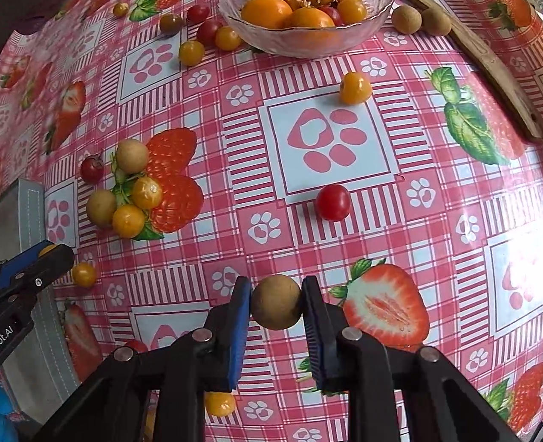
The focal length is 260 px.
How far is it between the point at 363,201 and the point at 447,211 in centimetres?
5.6

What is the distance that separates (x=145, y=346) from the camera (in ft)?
0.535

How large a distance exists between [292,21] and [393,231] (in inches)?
5.79

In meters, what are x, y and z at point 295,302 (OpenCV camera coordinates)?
(0.010, 0.035, 0.108)

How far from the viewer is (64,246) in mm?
137

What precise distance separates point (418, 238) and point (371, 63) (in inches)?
4.86

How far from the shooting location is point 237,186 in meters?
0.161

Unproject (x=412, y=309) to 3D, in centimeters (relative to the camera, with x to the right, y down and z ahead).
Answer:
(8.4, 5.3, 13.4)

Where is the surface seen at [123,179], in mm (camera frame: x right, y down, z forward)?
(-116, -32, 181)

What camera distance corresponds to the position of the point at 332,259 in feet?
0.483

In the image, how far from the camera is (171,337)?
0.161 meters

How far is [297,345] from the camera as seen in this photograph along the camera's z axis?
0.146 m

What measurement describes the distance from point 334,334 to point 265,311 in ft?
0.123

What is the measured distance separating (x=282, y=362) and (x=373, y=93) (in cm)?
18.3

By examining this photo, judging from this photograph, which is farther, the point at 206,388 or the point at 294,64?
the point at 294,64

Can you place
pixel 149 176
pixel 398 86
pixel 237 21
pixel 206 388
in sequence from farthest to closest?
pixel 149 176
pixel 398 86
pixel 237 21
pixel 206 388

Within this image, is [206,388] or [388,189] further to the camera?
[388,189]

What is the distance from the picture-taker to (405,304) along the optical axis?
0.136 metres

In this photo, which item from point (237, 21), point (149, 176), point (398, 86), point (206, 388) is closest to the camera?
point (206, 388)

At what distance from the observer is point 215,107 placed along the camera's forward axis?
0.170 m

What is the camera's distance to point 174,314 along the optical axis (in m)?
0.163

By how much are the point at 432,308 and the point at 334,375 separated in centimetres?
10.8

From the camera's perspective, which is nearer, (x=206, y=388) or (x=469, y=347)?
(x=206, y=388)
